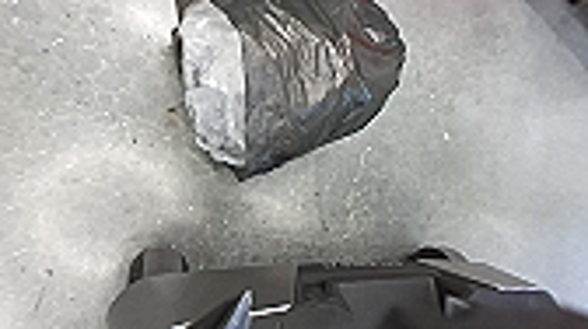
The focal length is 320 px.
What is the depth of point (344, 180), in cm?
70.3
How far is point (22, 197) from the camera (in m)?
0.465
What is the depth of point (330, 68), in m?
0.431
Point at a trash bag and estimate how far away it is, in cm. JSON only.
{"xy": [299, 78], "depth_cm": 40.7}
